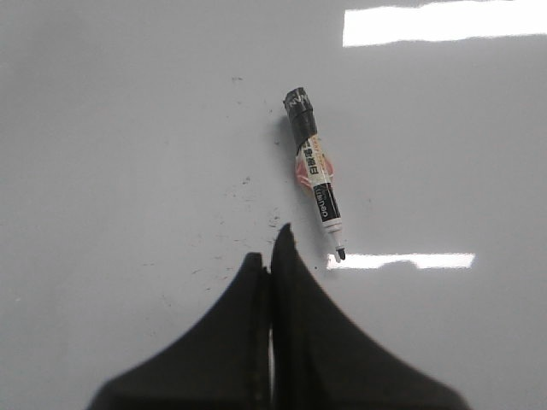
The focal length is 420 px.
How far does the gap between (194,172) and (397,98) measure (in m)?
0.181

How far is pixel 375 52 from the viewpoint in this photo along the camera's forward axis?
36.5 cm

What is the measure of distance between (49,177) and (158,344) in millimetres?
168

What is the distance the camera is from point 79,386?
31.8cm

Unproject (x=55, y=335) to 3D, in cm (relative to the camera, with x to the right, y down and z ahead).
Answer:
(-16.8, 11.4, 32.8)

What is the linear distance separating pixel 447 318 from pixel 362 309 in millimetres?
62

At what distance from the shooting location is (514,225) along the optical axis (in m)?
0.326

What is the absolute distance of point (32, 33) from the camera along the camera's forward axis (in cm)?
39.0

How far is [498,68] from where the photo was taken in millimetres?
354

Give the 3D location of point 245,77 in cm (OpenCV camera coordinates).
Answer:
(-2.5, -9.6, 36.8)

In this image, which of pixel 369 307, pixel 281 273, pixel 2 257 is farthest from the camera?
pixel 2 257

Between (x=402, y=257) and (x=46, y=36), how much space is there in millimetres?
368

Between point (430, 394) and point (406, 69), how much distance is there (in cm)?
34.2

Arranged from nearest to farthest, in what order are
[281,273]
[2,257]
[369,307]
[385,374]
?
[385,374] → [281,273] → [369,307] → [2,257]

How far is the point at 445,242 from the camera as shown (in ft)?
1.072

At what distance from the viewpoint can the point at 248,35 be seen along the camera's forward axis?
0.376m

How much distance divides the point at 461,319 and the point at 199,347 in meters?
0.295

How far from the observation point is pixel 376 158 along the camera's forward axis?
345mm

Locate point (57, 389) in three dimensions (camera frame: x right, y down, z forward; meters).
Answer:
(-0.162, 0.152, 0.318)

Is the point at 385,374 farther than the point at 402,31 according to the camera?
No

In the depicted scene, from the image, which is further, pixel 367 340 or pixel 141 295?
pixel 141 295

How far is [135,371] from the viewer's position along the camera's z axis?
60mm
